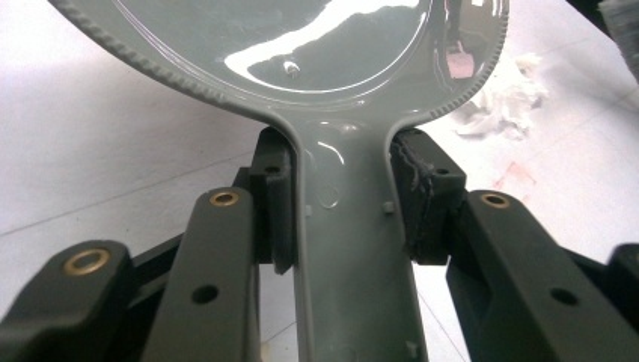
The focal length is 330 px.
> Along the viewing direction, how far away is the grey handle at (347, 249)?
Judging by eye, the grey handle at (347, 249) is 3.5 inches from the camera.
> From the camera, how far is the point at (323, 195)?
From the lens, the point at (323, 195) is about 3.7 inches away.
> The point at (152, 210) — depth?
The estimated depth of the point at (152, 210) from the camera is 6.3 inches.
> Could you estimate how far the point at (276, 199) is from the camera?
The estimated depth of the point at (276, 199) from the camera is 3.2 inches.
> Measure how far the point at (573, 80) and the point at (193, 257) are from each other.
The distance of the point at (573, 80) from the point at (193, 257) is about 18.4 inches.
